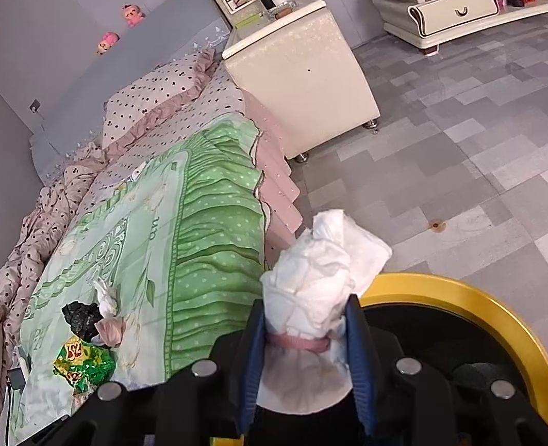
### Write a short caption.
A gripper holds a crumpled white wad over a yellow-rimmed bin beside a bed.

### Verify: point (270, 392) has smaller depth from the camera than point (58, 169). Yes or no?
Yes

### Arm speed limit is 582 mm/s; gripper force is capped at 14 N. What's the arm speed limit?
582 mm/s

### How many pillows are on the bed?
One pillow

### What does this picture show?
A bedroom with a green and floral bed, a white bedside cabinet and a grey tiled floor, where a dark gripper holds a white wad above a round bin with a yellow rim.

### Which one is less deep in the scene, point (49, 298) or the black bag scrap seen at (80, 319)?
The black bag scrap seen at (80, 319)

